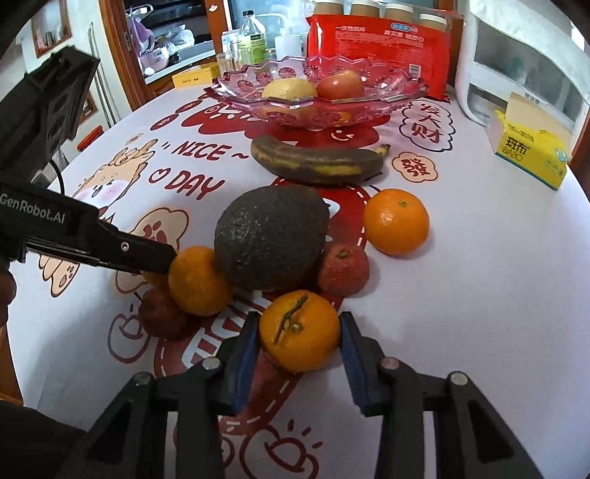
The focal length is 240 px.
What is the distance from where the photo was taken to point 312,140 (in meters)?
0.253

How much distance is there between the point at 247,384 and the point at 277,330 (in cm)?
2.8

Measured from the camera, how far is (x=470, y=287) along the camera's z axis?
0.133 metres

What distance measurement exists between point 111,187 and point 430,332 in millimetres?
387

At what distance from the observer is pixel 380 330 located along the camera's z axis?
0.125 meters

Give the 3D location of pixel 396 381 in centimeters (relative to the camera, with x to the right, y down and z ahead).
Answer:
(3.3, 4.6, 6.3)

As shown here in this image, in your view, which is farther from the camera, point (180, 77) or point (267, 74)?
point (180, 77)

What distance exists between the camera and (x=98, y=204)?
237mm

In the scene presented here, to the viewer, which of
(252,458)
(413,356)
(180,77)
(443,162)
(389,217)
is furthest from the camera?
(180,77)

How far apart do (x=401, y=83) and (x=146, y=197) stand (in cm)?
35.3

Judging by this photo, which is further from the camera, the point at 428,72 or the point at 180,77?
the point at 180,77

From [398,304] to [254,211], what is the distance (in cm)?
10.0

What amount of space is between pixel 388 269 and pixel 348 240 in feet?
0.113

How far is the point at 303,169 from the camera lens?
0.606 ft

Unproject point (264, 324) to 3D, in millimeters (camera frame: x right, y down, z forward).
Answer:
(-14, 39, 103)

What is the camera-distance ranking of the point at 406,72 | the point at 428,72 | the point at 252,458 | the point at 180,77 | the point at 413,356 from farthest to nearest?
the point at 180,77, the point at 428,72, the point at 406,72, the point at 413,356, the point at 252,458

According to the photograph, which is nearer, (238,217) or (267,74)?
(238,217)

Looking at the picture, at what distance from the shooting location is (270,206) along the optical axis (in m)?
0.118

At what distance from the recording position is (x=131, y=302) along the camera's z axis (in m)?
0.148

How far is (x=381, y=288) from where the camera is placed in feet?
0.462

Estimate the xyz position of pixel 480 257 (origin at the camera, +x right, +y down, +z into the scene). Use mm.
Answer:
(145, 12, 146)

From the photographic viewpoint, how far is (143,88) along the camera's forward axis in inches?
37.63

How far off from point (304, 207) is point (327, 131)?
0.184 m
